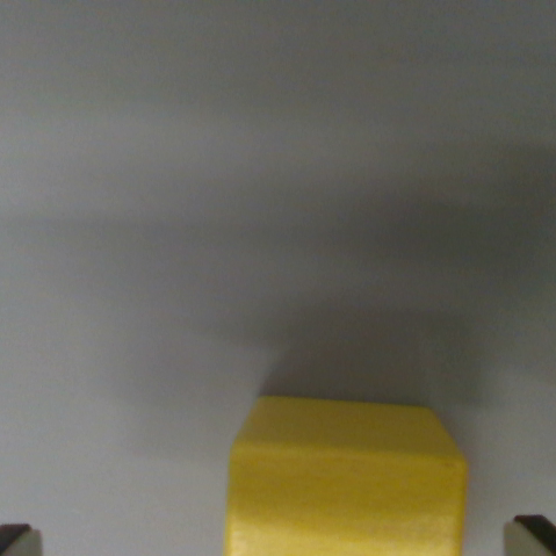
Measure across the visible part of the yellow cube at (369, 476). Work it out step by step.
True span: about 4.3 cm
Edge pixels: (229, 476), (466, 476)
Span in the image = 466 - 229 = 237 px
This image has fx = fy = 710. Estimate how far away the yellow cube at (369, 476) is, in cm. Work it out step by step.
Distance from the camera = focal length * true span / span in the image = 710 * 4.3 / 237 = 12.9 cm
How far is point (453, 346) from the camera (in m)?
0.168
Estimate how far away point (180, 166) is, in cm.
16.7
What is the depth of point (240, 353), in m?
0.171
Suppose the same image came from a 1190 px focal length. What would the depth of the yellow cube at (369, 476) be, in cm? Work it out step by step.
Distance from the camera = focal length * true span / span in the image = 1190 * 4.3 / 237 = 21.6 cm
